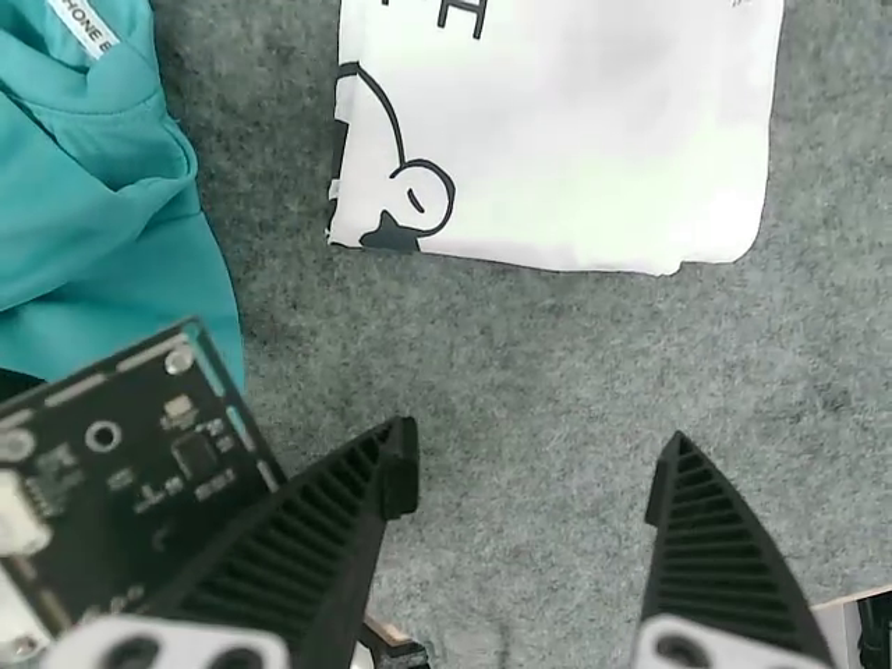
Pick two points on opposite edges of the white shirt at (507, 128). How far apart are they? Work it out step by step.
True size ≈ 15.7 cm
Edge pixels: (336, 121), (768, 140)
Size in pixels = √((768 - 336)² + (140 - 121)²) = 432 px
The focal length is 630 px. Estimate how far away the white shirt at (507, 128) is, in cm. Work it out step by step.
Distance from the camera = focal length · true size / size in pixels = 630 · 15.7 / 432 = 22.9 cm
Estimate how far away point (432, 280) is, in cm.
25.3
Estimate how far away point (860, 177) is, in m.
0.262
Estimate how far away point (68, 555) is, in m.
0.089
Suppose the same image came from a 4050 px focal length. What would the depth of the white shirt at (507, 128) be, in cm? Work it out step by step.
Distance from the camera = focal length · true size / size in pixels = 4050 · 15.7 / 432 = 147.2 cm
